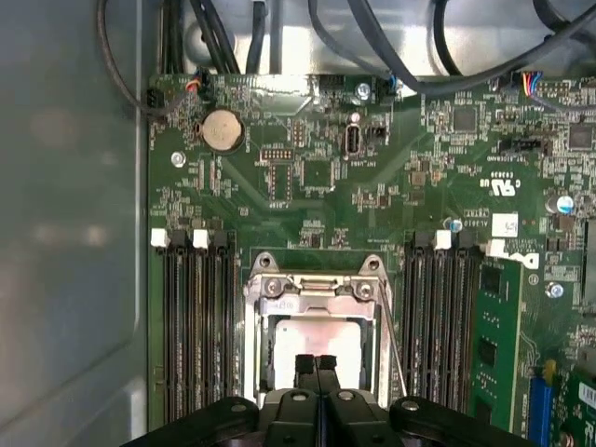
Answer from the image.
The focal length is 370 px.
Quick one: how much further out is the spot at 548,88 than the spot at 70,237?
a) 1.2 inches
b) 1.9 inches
b
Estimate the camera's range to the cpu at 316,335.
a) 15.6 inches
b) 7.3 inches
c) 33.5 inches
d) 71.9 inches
b
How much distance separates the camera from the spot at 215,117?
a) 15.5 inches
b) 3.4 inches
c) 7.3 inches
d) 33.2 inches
c
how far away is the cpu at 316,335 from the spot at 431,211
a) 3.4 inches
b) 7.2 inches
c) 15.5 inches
a
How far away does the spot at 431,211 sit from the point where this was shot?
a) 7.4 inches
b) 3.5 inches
a
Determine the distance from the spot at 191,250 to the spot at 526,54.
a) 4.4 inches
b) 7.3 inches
b
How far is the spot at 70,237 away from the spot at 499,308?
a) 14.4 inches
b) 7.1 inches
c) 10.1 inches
b
